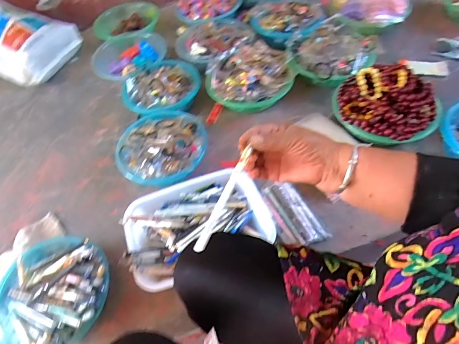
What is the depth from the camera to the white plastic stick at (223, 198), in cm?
36.1
